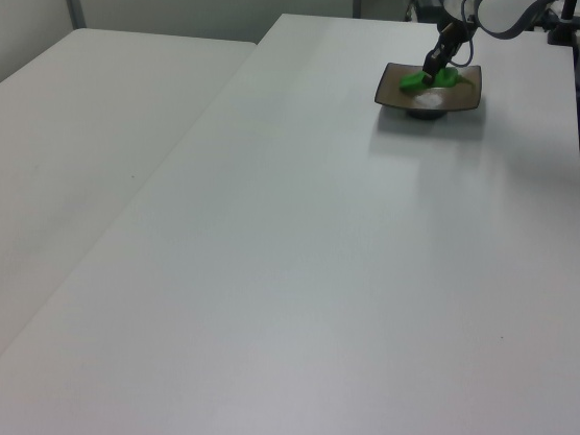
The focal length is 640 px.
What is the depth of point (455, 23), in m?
1.233
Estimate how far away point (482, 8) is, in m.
1.063
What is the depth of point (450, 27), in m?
1.230
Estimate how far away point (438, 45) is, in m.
1.267
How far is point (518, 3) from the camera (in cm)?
102.2
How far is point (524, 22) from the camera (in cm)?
103.9
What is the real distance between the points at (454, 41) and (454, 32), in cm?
2.0
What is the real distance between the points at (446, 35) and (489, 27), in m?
0.178
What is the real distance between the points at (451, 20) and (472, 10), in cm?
5.0
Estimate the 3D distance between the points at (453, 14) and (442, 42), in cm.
7.0
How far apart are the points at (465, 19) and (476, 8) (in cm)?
11.6
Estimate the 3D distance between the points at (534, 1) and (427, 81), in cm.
35.4
